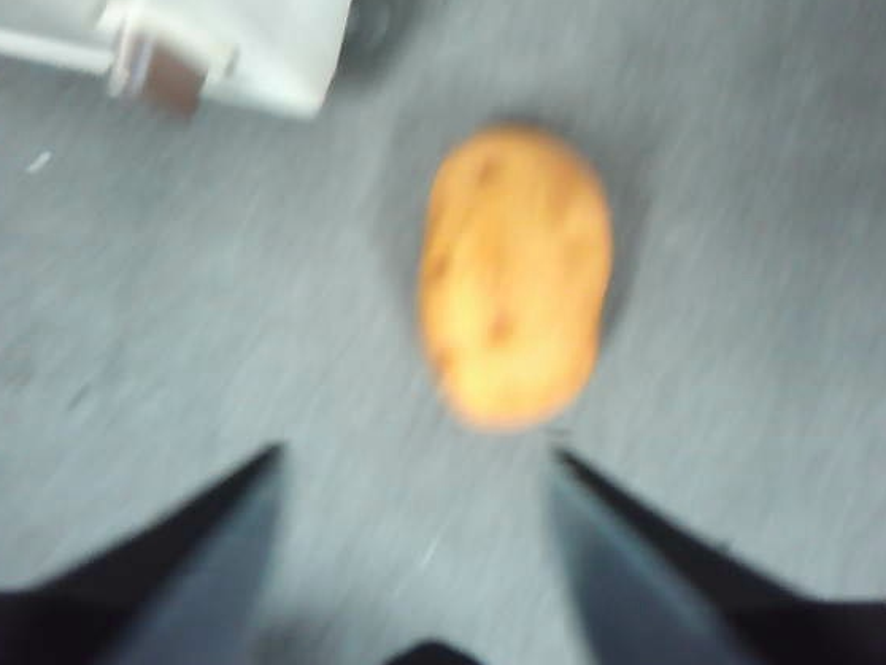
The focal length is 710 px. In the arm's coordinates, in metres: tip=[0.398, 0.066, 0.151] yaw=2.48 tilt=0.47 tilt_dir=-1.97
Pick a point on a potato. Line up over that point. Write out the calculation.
Potato: at (518, 278)
Where the gripper would land: (467, 416)
Gap right in the picture ≈ 0.019 m
Gap up in the picture ≈ 0.046 m
Picture right, in the arm's axes = (cos(yaw), sin(yaw)) = (cos(2.48), sin(2.48)) = (-0.789, 0.614)
Picture up, in the arm's axes = (-sin(yaw), cos(yaw)) = (-0.614, -0.789)
Move = gap right × picture right + gap up × picture up = 0.019 × (-0.789, 0.614) + 0.046 × (-0.614, -0.789) = (-0.043, -0.025) m
Goal = tip + move = (0.398, 0.066) + (-0.043, -0.025) = (0.355, 0.041) m
Distance to move = √((-0.043)² + (-0.025)²) = 0.050 m
Lined up before the move (within 0.02 m)? 0.050 ≥ 0.02, so no
